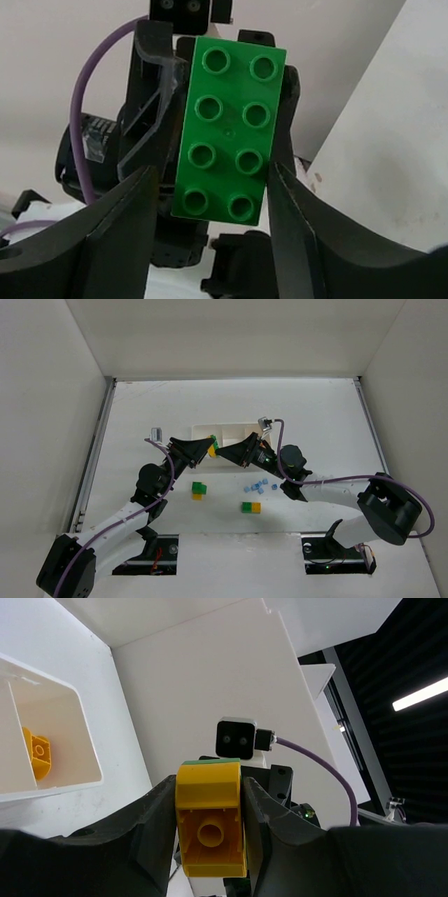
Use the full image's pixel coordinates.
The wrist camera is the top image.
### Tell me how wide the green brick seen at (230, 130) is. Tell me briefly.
Maybe 3.1 cm.

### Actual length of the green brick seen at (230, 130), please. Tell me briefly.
Roughly 6.2 cm.

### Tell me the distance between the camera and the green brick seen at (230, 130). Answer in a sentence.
It's roughly 14.1 cm from the lens.

